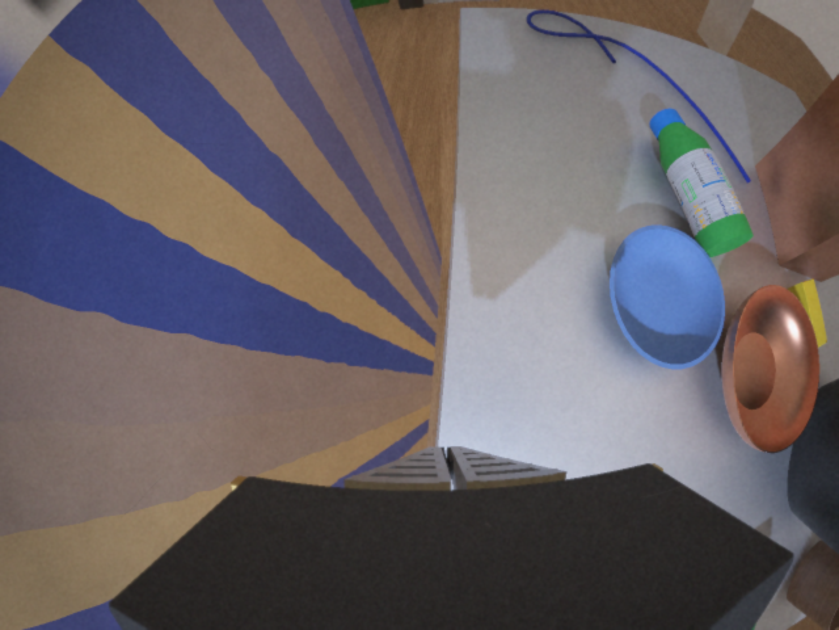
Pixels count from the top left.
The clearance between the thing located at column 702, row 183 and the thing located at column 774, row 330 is 3.5 cm.
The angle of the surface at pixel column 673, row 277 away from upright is 88°.
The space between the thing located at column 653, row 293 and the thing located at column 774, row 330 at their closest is 0.5 cm.
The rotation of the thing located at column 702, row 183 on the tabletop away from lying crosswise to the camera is 80°.
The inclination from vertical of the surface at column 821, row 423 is 14°.
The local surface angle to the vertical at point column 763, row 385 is 90°.
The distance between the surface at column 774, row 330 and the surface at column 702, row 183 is 13.3 cm.
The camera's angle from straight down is 15°.
